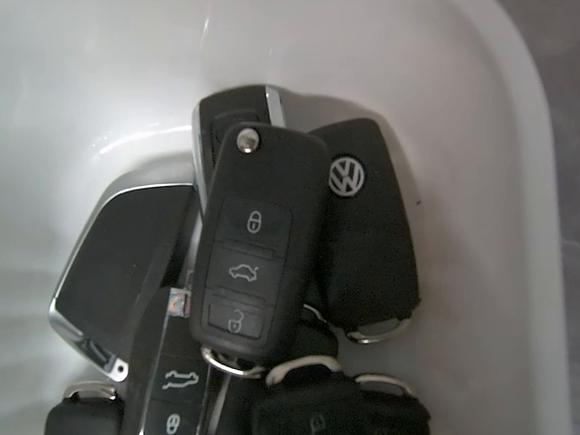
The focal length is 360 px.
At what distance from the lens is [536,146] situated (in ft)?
0.224

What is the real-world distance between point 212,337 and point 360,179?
2.43 inches

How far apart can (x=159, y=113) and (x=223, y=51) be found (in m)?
0.037

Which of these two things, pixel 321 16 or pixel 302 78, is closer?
pixel 321 16

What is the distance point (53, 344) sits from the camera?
13.6 centimetres

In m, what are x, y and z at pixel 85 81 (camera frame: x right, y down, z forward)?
(-0.065, -0.039, 0.117)

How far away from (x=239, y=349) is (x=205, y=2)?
0.274 feet

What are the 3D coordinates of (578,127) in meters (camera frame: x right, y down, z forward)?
(0.099, -0.028, 0.131)

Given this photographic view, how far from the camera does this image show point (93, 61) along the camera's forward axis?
110mm

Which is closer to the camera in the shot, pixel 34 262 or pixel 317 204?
pixel 317 204

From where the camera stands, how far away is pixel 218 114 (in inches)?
4.68

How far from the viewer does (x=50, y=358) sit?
0.440 feet

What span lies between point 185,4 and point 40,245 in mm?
98

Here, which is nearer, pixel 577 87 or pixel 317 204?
pixel 317 204

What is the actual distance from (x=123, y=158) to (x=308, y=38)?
0.081 meters

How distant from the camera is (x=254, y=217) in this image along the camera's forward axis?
98 millimetres

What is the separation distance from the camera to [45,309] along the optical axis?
13.5cm

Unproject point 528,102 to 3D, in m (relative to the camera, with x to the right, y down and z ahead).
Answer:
(0.043, -0.019, 0.069)

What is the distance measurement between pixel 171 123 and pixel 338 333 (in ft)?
0.309

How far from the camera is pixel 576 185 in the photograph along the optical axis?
12.9 cm

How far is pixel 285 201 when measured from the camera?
98mm
